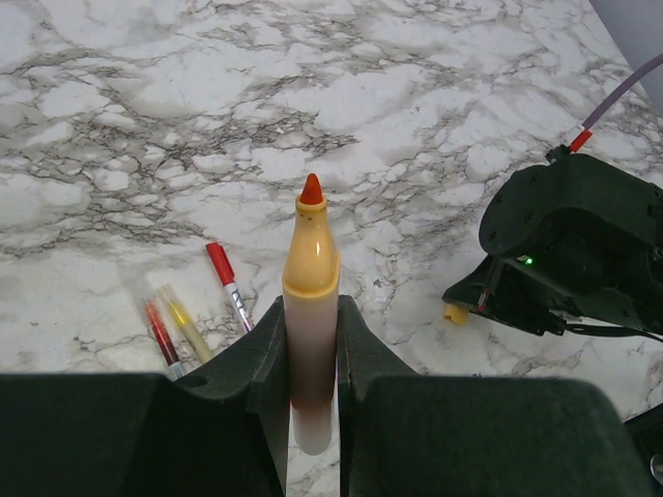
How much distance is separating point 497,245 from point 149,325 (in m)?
0.277

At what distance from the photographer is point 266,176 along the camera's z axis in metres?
0.419

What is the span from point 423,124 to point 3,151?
0.437m

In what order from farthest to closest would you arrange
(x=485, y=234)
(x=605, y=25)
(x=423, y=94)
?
(x=605, y=25) > (x=423, y=94) > (x=485, y=234)

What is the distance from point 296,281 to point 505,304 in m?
0.270

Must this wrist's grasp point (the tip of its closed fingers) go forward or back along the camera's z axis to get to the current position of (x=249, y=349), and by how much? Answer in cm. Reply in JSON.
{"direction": "back", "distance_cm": 5.6}

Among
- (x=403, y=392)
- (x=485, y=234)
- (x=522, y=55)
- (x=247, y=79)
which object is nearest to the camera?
(x=403, y=392)

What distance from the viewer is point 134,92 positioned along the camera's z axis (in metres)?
0.412

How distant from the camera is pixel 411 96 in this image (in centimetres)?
52.0

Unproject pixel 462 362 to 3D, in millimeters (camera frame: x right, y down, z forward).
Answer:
(128, 109, 405)

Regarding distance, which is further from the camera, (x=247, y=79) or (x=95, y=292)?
(x=247, y=79)

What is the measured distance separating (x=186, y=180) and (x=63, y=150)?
112 mm

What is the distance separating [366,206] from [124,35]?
0.320m

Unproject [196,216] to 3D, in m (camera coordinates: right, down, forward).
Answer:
(-0.131, -0.035, 0.383)

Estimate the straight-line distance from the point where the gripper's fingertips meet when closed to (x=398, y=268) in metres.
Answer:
0.284

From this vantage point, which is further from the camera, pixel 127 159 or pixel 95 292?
pixel 127 159

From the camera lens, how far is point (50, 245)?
0.339 m

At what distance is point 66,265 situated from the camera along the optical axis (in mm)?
337

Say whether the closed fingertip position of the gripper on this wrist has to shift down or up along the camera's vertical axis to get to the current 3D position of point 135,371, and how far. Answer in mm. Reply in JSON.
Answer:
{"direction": "down", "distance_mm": 76}

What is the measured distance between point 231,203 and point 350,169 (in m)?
0.138

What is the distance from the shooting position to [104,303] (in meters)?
0.334

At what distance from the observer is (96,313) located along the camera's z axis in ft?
1.084

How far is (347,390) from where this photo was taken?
0.107ft

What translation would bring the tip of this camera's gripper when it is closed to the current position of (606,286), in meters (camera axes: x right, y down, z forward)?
(0.156, -0.001, 0.072)

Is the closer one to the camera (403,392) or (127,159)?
(403,392)

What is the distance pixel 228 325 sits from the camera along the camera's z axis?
0.356 m

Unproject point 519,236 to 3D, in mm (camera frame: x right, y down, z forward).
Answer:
(99, -9, 217)
